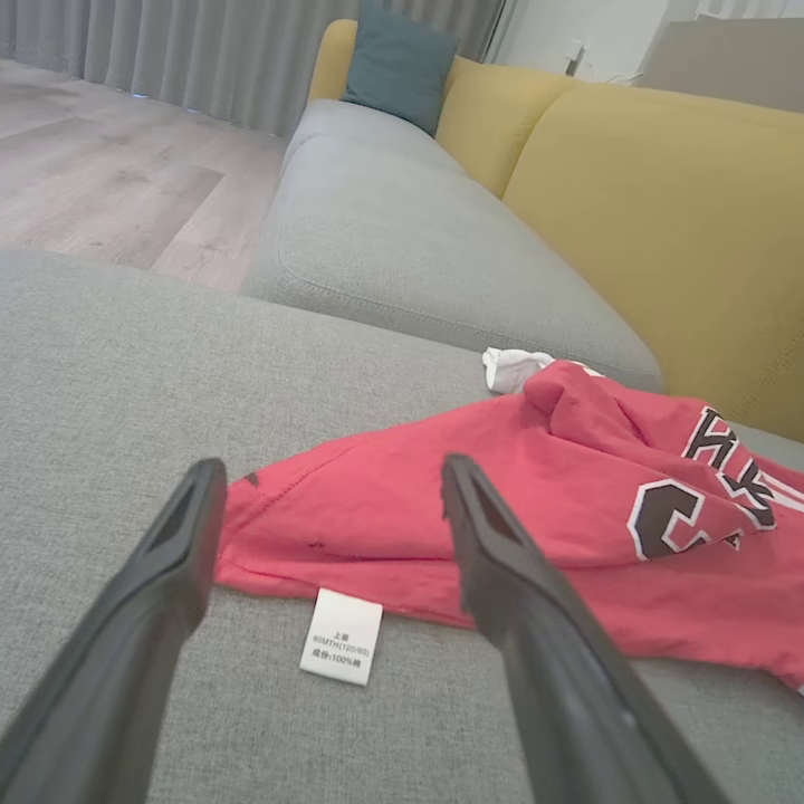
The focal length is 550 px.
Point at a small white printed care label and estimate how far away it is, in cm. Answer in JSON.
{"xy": [337, 654], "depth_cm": 20.0}
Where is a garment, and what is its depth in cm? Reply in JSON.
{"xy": [735, 567], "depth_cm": 27.0}
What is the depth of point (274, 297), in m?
0.638
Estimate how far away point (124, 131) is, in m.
2.397
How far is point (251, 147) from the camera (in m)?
2.861
